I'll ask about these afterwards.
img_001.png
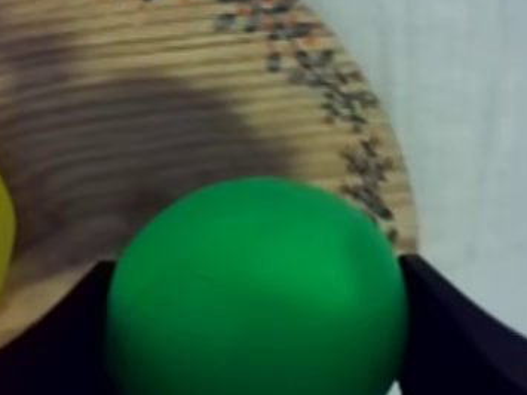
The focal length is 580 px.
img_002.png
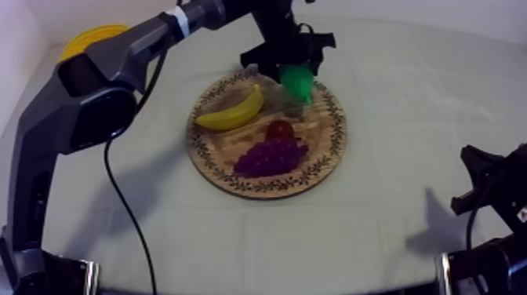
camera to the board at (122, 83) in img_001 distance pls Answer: I'd say 199 millimeters.
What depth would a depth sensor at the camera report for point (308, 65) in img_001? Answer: The depth is 212 millimeters.
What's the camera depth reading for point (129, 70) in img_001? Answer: About 198 millimeters from the camera.
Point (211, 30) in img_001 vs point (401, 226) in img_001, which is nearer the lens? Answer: Point (211, 30) in img_001, I think.
